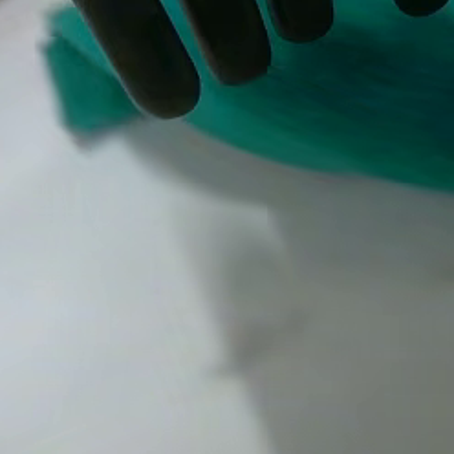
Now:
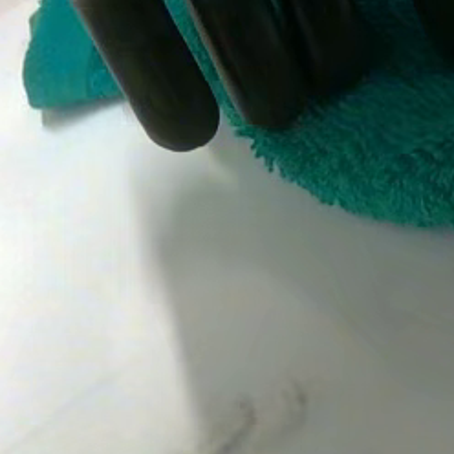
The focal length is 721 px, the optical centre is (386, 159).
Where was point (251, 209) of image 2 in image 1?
[257, 201]
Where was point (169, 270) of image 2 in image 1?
[200, 249]
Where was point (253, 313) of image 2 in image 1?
[266, 273]
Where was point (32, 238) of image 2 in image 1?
[84, 235]
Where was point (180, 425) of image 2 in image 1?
[224, 349]
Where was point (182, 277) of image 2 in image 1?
[211, 253]
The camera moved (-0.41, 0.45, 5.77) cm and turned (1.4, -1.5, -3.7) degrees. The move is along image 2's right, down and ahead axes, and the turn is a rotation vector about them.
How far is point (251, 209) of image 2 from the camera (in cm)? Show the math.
Same point in image 1: (257, 201)
Lens distortion: small
Without the rotation = (257, 201) rotated by (-1.4, 1.5, 3.7) degrees = (273, 211)
Disparity in x = 273 - 251 = 22 px
Pixels from centre = 273 - 386 = -113 px
Depth = (focal length * move right - pixels from centre * move ahead) / disparity = (721 * (-0.41) - (-113) * 5.77) / 22 = (-295.61 - (-652.01)) / 22 = 356.4 / 22 = 16.2 cm
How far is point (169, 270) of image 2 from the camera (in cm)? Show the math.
Same point in image 1: (200, 249)
Lens distortion: small
Without the rotation = (200, 249) rotated by (-1.4, 1.5, 3.7) degrees = (213, 255)
Disparity in x = 213 - 169 = 44 px
Pixels from centre = 213 - 386 = -173 px
Depth = (focal length * move right - pixels from centre * move ahead) / disparity = (721 * (-0.41) - (-173) * 5.77) / 44 = (-295.61 - (-998.21)) / 44 = 702.6 / 44 = 16.0 cm
